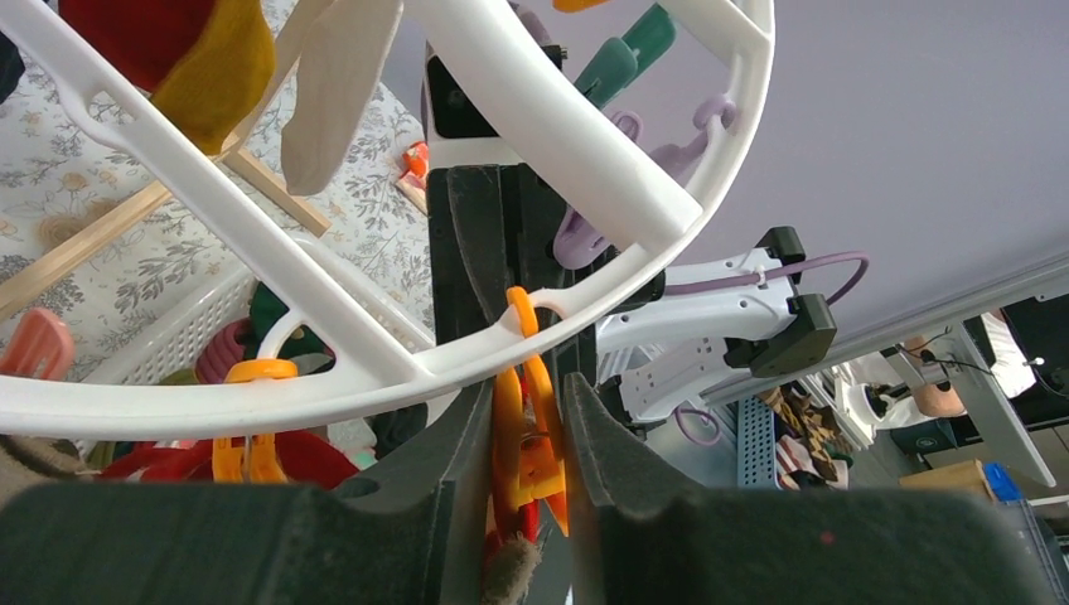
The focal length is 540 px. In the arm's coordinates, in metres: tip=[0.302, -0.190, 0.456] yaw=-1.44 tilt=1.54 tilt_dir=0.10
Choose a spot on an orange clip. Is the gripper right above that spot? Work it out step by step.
Orange clip: pixel (528, 450)
Spot straight below the gripper: (185, 598)
Offset right in the image ≈ -0.001 m
Offset up in the image ≈ -0.021 m (measured parallel to the ground, though from here the point appears above the landing spot)
Image right, in the arm's axes = (cos(yaw), sin(yaw)) = (cos(-1.44), sin(-1.44)) = (0.130, -0.991)
Image up, in the arm's axes = (-sin(yaw), cos(yaw)) = (0.991, 0.130)
Move = offset right × image right + offset up × image up = -0.001 × (0.130, -0.991) + (-0.021) × (0.991, 0.130) = (-0.021, -0.002) m
Goal = tip + move = (0.302, -0.190) + (-0.021, -0.002) = (0.281, -0.192) m
Distance to move = √((-0.021)² + (-0.002)²) = 0.021 m
Lined up (within 0.02 m)? 0.021 ≥ 0.02, so no
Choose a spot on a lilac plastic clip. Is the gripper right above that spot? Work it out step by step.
Lilac plastic clip: pixel (580, 245)
Spot straight below the gripper: (185, 598)
Offset right in the image ≈ 0.033 m
Offset up in the image ≈ 0.078 m
Image right, in the arm's axes = (cos(yaw), sin(yaw)) = (cos(-1.44), sin(-1.44)) = (0.130, -0.991)
Image up, in the arm's axes = (-sin(yaw), cos(yaw)) = (0.991, 0.130)
Move = offset right × image right + offset up × image up = 0.033 × (0.130, -0.991) + 0.078 × (0.991, 0.130) = (0.082, -0.023) m
Goal = tip + move = (0.302, -0.190) + (0.082, -0.023) = (0.384, -0.213) m
Distance to move = √(0.082² + (-0.023)²) = 0.085 m
Lined up (within 0.02 m)? 0.085 ≥ 0.02, so no
